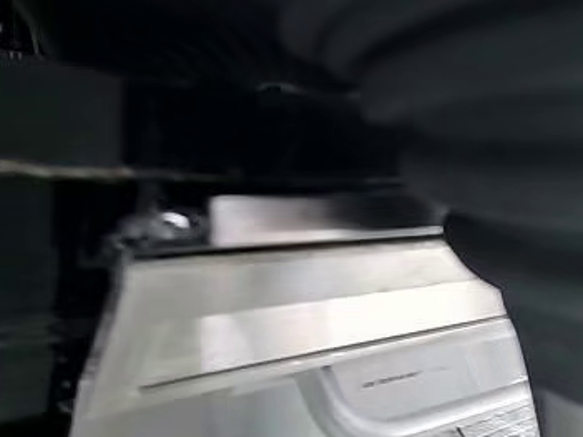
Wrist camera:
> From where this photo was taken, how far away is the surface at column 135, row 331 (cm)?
9.8 centimeters
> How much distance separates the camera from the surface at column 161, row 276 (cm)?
8.9 centimeters
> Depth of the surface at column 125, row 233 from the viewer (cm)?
8.2 centimeters
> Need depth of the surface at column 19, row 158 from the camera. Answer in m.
0.072 meters
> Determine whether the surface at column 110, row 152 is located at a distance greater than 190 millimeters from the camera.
no
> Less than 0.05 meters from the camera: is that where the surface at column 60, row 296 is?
no
